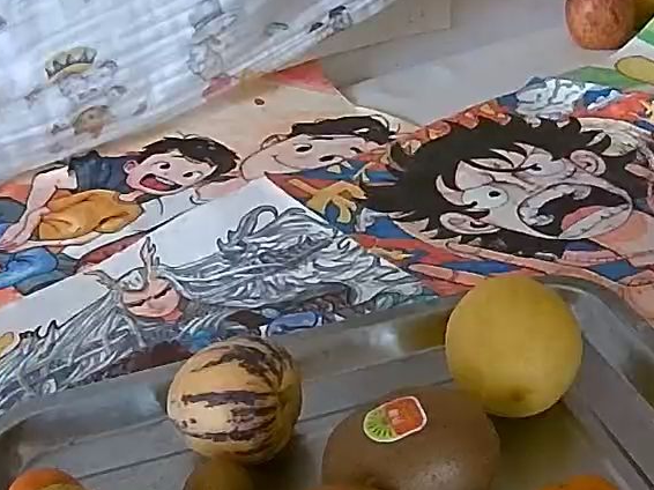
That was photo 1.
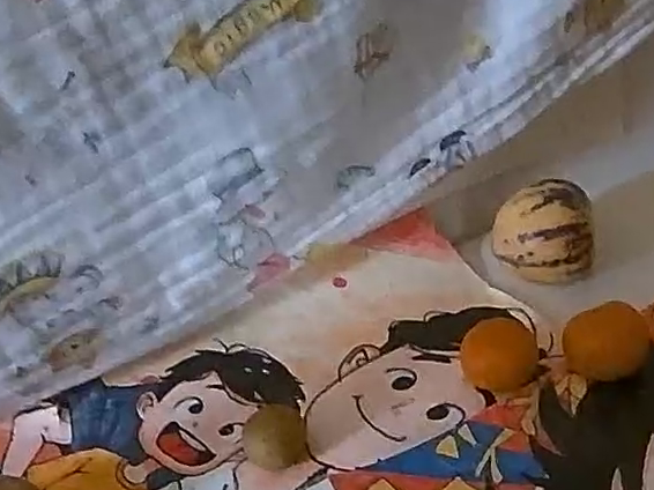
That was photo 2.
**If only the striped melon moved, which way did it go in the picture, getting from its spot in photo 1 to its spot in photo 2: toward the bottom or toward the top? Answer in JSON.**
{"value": "toward the top"}

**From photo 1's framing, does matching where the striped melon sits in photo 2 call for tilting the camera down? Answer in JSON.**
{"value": "yes"}

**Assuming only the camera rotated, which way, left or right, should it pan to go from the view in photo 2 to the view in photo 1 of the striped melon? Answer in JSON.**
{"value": "right"}

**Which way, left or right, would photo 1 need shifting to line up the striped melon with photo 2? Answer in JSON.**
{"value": "right"}

